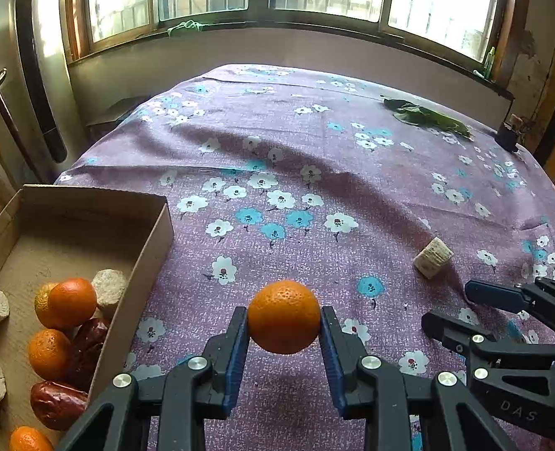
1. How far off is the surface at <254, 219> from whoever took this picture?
21.1 cm
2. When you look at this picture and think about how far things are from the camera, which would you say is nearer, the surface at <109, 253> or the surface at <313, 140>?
the surface at <109, 253>
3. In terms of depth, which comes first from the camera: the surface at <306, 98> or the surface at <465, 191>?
the surface at <465, 191>
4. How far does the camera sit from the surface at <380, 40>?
87.6 cm
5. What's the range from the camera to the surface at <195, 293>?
16.3 cm
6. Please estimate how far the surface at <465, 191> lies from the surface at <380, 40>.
104.1 cm
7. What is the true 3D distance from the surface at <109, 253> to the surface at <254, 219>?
12.3 cm
